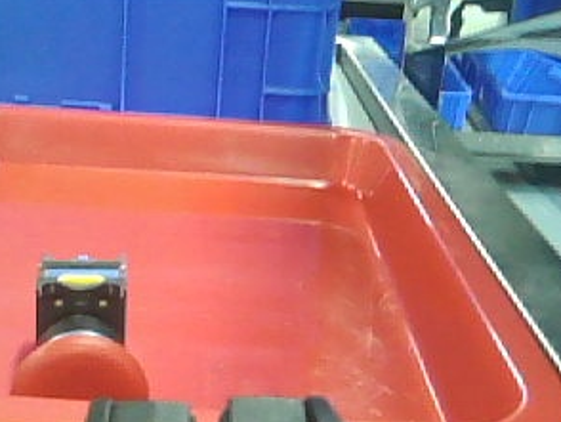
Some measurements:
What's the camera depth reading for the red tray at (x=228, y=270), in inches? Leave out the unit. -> 16.4
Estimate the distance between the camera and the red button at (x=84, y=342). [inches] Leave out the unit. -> 10.4
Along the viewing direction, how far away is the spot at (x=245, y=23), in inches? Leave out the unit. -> 24.0
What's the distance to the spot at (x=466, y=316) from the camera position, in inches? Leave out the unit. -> 12.8
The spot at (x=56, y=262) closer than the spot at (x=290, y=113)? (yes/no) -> yes
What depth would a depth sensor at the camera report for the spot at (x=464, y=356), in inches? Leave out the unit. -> 12.5
